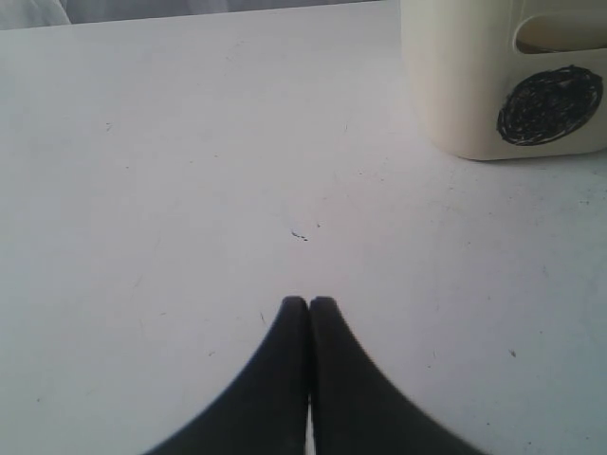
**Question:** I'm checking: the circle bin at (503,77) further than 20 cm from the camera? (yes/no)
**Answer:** Yes

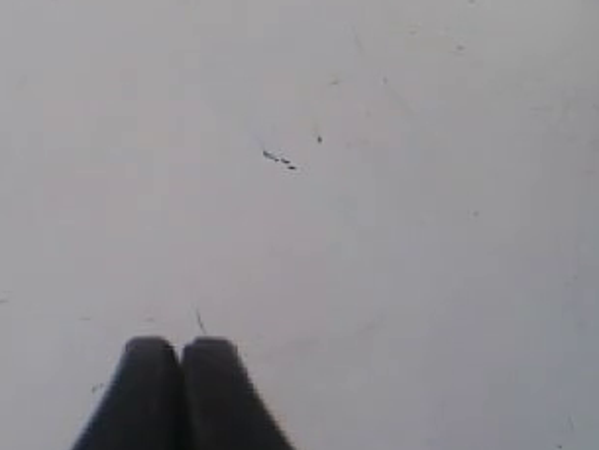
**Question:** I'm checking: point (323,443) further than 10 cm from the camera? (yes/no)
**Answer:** Yes

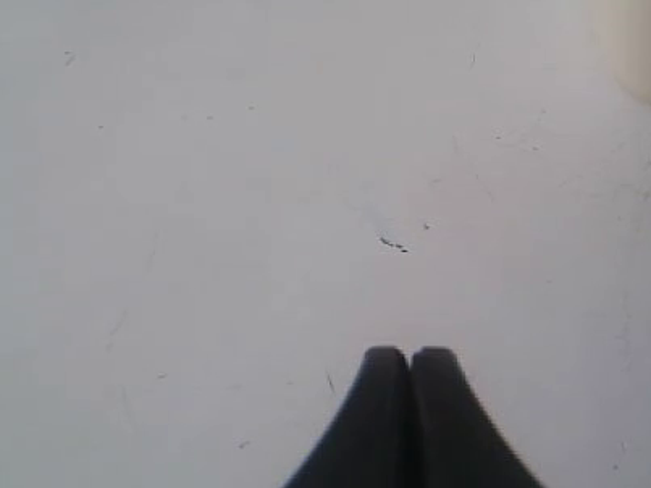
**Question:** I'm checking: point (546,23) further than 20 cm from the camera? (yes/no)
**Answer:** Yes

